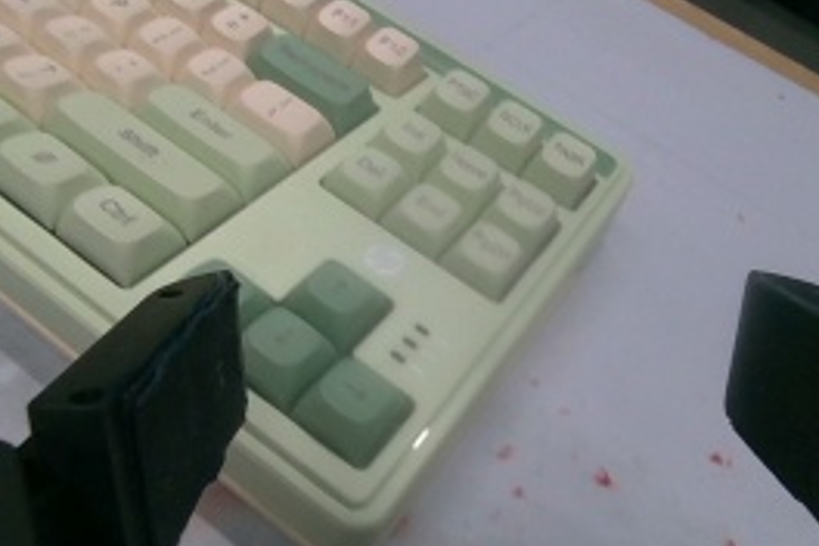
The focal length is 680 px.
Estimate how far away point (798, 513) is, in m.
0.192
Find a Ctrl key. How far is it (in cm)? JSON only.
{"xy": [113, 228], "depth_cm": 14.7}
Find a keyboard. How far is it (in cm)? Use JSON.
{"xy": [131, 110], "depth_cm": 17.7}
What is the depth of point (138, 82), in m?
0.178
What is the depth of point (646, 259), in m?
0.246
